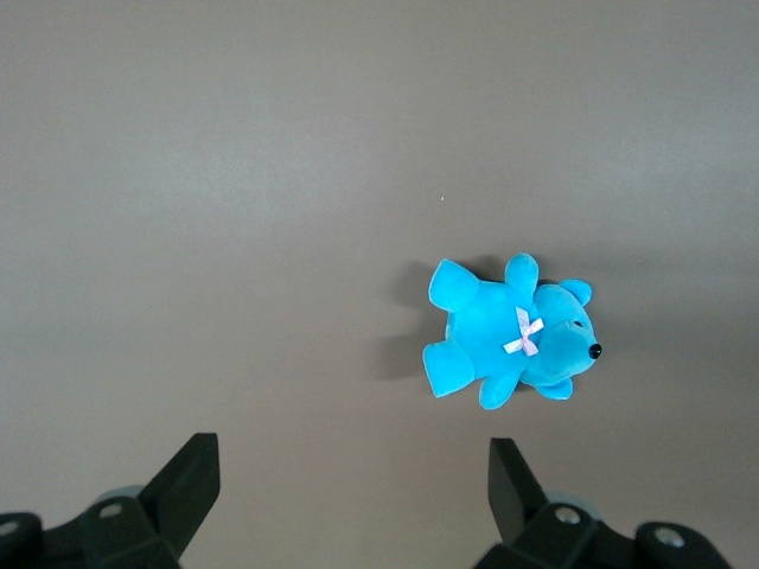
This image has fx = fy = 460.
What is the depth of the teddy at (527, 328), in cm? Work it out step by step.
Real size: about 15.7 cm
Opposite edges: (445, 336), (591, 323)
Size in pixels = sqrt((591 - 445)^2 + (336 - 323)^2) = 147 px
Depth = focal length * real size / size in pixels = 460 * 15.7 / 147 = 49.1 cm
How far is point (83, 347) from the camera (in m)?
0.58
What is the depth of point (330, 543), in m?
0.61
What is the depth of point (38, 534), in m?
0.09
